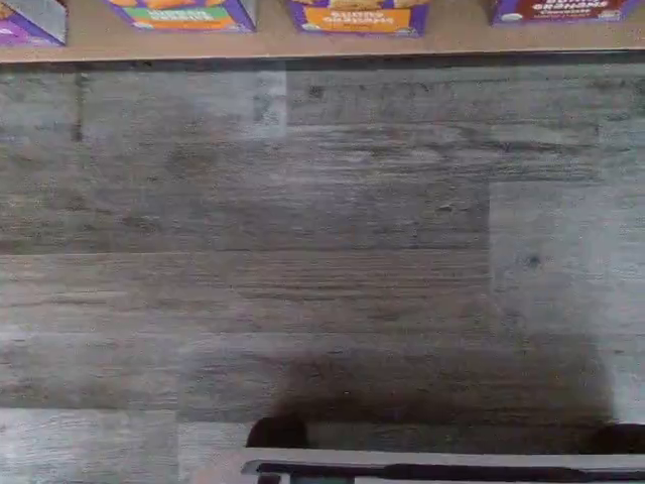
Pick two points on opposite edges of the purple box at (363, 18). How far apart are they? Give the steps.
Actual size ≈ 13.7 cm
Edge pixels: (293, 18), (426, 18)
Apparent size = 426 - 293 = 133 px
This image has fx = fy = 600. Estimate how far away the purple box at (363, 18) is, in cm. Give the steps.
Distance from the camera = focal length × actual size / apparent size = 600 × 13.7 / 133 = 61.8 cm
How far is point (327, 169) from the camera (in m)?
0.754
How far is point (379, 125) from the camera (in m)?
0.749
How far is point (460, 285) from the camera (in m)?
0.741
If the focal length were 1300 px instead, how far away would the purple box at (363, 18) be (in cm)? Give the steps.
Distance from the camera = focal length × actual size / apparent size = 1300 × 13.7 / 133 = 133.9 cm
